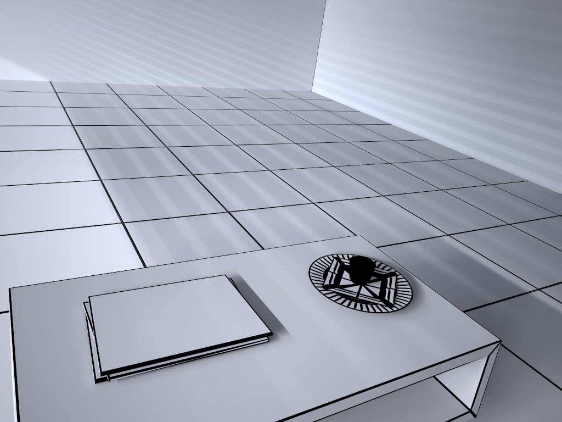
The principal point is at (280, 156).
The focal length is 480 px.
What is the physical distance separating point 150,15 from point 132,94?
3.45ft

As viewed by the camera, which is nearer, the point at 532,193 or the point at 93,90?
the point at 532,193

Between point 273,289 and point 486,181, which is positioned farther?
point 486,181

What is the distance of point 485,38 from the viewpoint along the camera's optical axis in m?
4.65

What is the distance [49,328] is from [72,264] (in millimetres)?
1011

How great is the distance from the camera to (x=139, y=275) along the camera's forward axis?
4.68 feet

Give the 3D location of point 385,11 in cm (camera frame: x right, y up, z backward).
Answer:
(125, 175, -582)

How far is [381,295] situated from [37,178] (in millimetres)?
2303

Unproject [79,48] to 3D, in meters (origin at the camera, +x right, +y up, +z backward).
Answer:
(-2.28, 1.22, -5.46)

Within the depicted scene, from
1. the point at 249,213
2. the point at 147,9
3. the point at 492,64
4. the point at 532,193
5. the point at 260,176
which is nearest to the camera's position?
the point at 249,213

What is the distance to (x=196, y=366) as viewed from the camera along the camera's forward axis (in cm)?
111

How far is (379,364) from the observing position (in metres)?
1.21

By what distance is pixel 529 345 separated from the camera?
2.02 meters

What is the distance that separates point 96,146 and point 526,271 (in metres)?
2.96

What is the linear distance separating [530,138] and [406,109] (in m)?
1.54

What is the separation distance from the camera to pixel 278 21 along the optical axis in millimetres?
6572

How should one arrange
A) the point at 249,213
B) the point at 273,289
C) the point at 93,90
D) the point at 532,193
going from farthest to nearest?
the point at 93,90, the point at 532,193, the point at 249,213, the point at 273,289

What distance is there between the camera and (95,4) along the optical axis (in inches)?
212

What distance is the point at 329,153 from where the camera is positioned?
4283 millimetres

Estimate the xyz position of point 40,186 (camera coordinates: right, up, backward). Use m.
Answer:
(-1.40, -0.17, -2.81)

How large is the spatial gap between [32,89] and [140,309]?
446 cm

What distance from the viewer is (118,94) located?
5.27 metres

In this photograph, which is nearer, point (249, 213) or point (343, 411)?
point (343, 411)
